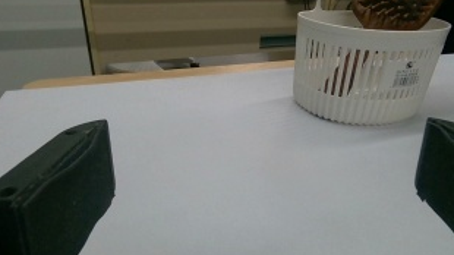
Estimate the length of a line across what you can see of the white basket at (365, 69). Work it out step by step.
Actual span ≈ 14.6 cm
Edges: (297, 22), (431, 74)
Span in the image = √((431 − 297)² + (74 − 22)²) = 144 px
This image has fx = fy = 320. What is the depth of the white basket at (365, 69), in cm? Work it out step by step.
Depth = focal length × actual span ÷ span in the image = 320 × 14.6 ÷ 144 = 32.4 cm
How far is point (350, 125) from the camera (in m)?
0.335
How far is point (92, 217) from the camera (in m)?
0.081
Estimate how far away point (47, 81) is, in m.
0.484
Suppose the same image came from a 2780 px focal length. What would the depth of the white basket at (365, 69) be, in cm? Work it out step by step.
Depth = focal length × actual span ÷ span in the image = 2780 × 14.6 ÷ 144 = 281.9 cm
